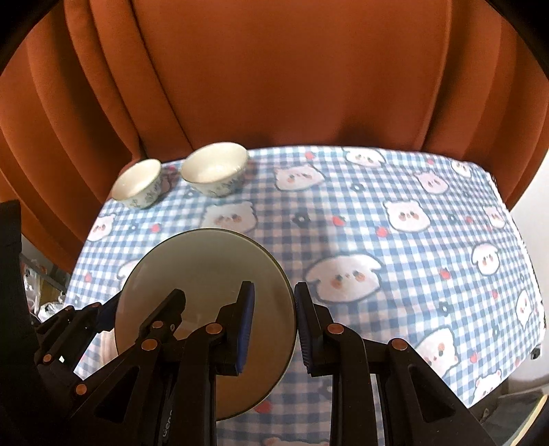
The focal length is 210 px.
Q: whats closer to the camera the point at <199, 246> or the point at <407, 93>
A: The point at <199, 246>.
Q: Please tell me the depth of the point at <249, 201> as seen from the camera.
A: 15.2 inches.
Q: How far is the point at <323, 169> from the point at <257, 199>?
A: 6.3 inches.
